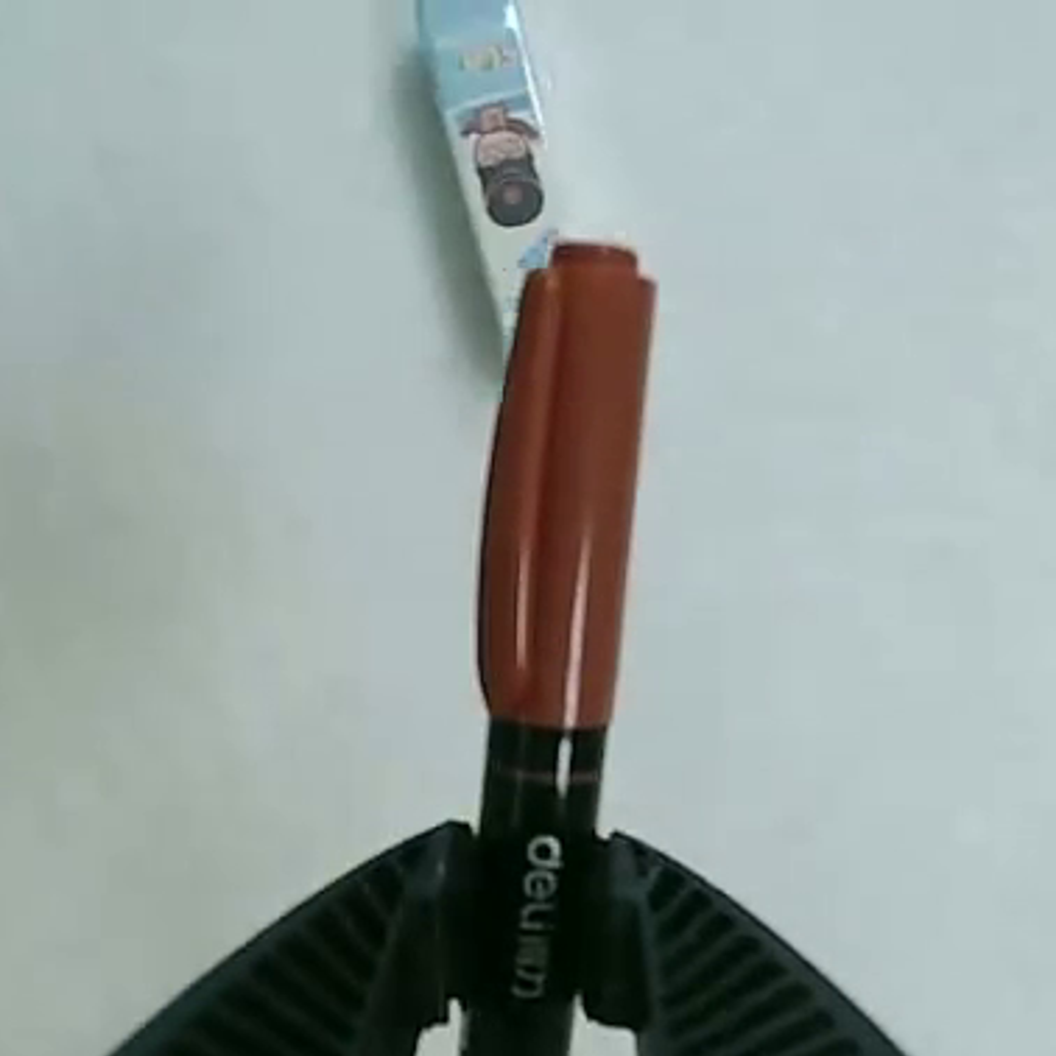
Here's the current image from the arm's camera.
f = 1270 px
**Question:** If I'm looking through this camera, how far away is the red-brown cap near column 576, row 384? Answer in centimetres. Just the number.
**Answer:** 12.0

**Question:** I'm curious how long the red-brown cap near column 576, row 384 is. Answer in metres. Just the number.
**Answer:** 0.046

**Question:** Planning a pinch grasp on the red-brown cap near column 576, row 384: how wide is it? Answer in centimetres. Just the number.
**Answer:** 1.4

